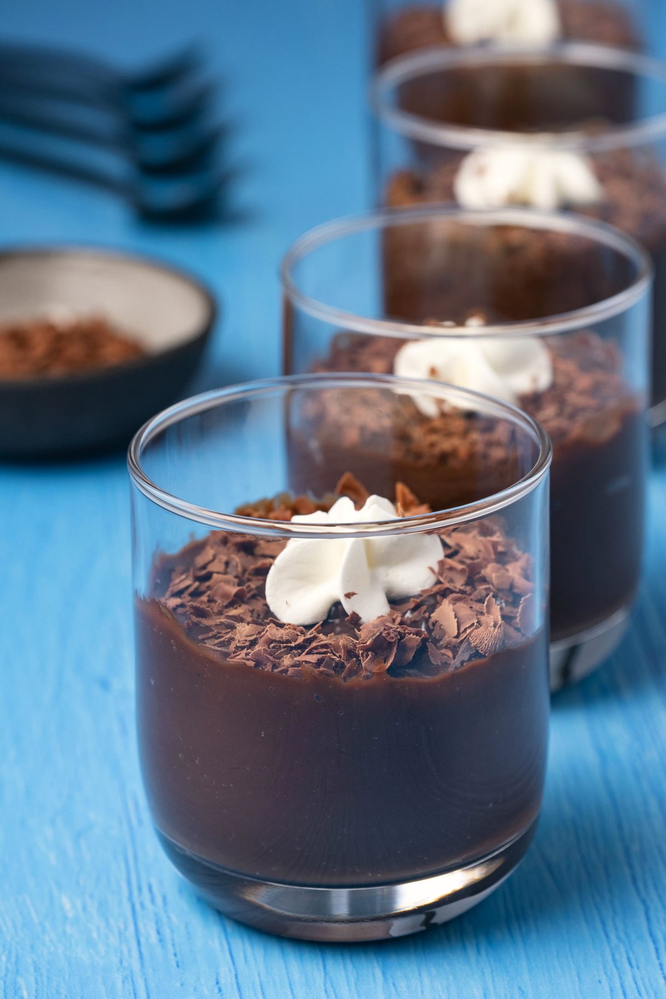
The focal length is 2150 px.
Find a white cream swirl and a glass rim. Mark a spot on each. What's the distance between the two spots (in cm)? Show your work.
White cream swirl: at (349, 568), depth ≈ 40.3 cm
Glass rim: at (337, 529), depth ≈ 38.7 cm
Difference in the image plane ≈ 0.8 cm
Depth difference = 40.3 - 38.7 = 1.6 cm
Total distance = sqrt(difference in the image plane^2 + depth difference^2) = sqrt(0.8^2 + 1.6^2) = 1.8 cm
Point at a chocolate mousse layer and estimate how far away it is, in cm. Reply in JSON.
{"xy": [339, 714], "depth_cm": 39.3}
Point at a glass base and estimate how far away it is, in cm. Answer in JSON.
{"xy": [349, 903], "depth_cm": 41.0}
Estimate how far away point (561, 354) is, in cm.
49.0
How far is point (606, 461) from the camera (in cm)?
48.9
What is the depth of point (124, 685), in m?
0.534
